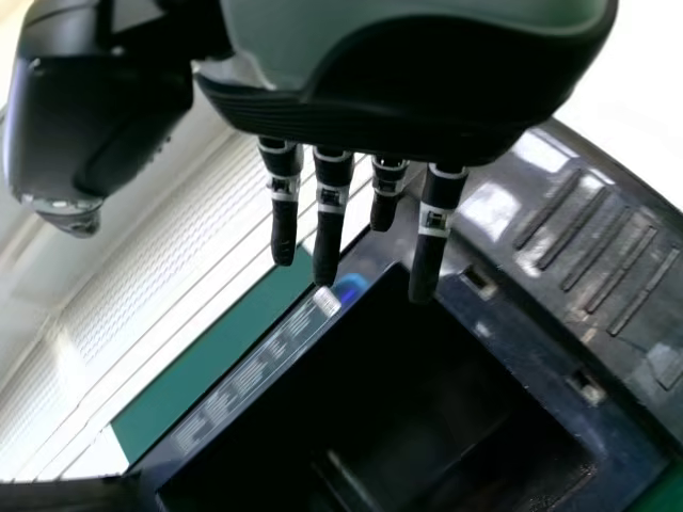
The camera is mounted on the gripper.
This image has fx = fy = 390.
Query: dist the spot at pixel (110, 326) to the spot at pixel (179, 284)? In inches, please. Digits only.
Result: 10.1
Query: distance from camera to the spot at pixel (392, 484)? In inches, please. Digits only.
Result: 19.2
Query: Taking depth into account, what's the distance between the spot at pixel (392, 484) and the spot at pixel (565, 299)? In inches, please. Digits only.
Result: 17.6
